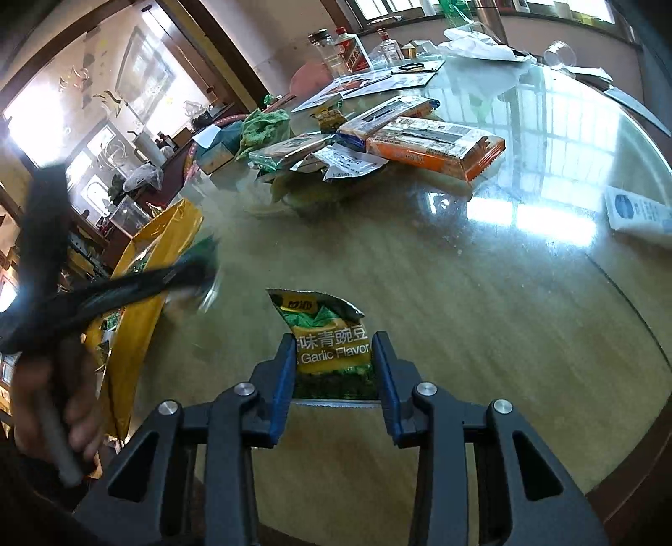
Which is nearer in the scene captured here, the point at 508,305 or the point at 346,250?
the point at 508,305

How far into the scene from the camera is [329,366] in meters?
0.103

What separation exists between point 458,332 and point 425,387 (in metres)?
0.078

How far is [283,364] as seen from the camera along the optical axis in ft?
0.290

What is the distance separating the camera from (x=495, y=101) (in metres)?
0.230

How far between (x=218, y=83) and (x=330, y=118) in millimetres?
1646

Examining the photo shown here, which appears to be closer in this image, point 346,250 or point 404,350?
point 404,350

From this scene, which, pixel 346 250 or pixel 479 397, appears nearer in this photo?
pixel 479 397

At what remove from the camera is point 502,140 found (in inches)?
6.16

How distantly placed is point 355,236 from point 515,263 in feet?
0.428

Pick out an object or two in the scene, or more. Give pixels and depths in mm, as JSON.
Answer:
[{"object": "garlic pea packet", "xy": [331, 348], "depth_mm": 106}]

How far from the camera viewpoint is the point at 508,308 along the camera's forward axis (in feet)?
0.425

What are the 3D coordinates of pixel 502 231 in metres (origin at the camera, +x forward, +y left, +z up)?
(0.157, -0.122, 0.033)

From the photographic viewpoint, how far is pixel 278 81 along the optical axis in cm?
152.7

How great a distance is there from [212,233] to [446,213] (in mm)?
318

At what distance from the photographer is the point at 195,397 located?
0.658ft

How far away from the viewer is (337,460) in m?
0.126

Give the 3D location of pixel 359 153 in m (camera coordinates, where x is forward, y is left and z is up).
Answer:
(0.237, -0.026, 0.123)
